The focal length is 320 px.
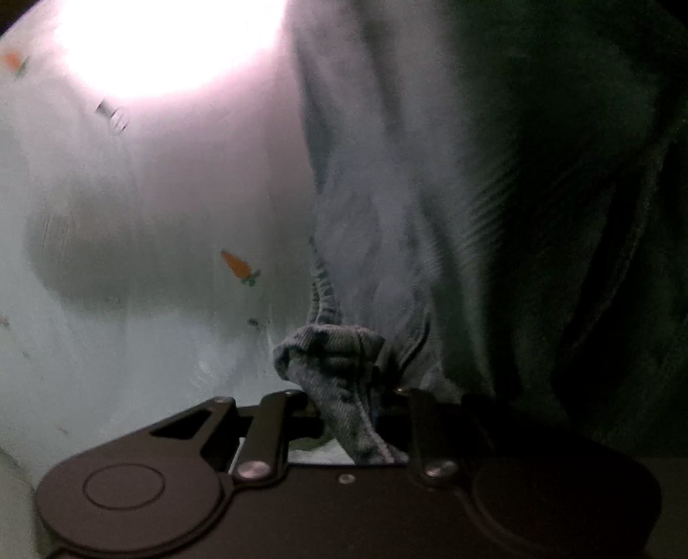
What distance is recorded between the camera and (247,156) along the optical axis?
0.350 meters

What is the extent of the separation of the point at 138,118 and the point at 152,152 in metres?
0.049

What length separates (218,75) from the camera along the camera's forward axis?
0.267 meters

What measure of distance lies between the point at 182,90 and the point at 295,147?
0.161 meters

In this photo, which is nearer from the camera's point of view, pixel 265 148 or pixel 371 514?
pixel 371 514

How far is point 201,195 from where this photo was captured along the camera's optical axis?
360 mm

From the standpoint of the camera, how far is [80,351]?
43.9 cm

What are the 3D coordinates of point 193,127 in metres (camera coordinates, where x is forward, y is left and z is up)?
(0.299, 0.182, 0.200)

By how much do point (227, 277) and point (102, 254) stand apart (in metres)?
0.202

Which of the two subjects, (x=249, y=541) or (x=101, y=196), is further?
(x=101, y=196)

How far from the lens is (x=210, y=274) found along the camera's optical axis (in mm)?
445

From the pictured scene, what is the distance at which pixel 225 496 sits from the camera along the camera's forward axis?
0.047 m

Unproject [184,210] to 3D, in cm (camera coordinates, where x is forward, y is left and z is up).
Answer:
(36.4, 21.5, 11.7)

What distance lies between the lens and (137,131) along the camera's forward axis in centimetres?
27.1

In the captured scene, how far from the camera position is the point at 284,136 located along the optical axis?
35.0cm

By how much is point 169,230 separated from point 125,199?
7.9 cm

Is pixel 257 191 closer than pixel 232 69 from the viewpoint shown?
No
